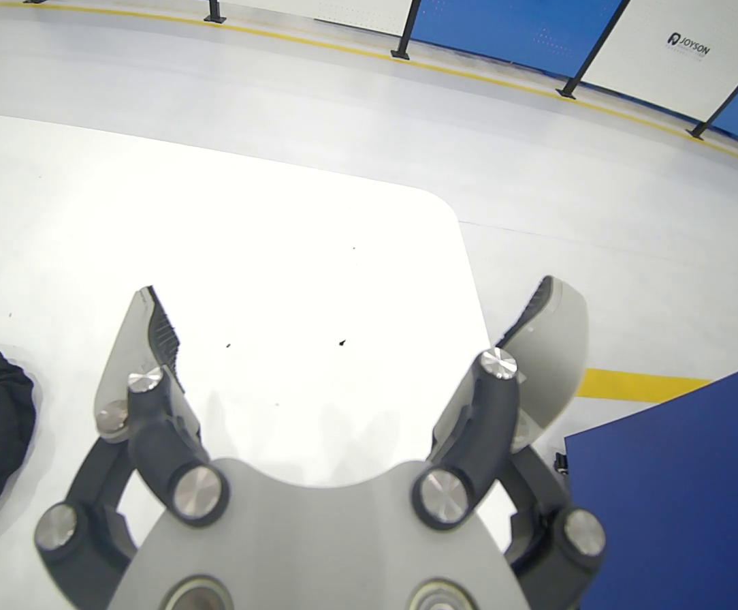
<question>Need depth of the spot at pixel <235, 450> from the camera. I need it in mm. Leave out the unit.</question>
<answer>219</answer>
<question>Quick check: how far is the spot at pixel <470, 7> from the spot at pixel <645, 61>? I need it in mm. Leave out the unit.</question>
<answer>1560</answer>
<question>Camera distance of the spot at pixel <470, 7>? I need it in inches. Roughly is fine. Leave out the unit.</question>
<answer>82</answer>
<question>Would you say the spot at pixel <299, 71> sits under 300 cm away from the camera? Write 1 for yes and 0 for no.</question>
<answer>1</answer>
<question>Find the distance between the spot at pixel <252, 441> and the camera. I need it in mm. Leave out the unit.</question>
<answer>225</answer>
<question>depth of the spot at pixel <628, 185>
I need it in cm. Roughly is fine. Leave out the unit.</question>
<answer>201</answer>
